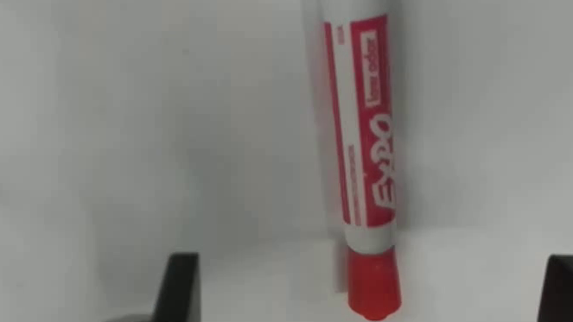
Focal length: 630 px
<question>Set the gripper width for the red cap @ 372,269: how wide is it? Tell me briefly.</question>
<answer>In reality, the red cap @ 372,269 is 1.8 centimeters wide.</answer>
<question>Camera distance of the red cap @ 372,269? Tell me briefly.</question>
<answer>The estimated depth of the red cap @ 372,269 from the camera is 21.7 centimeters.</answer>
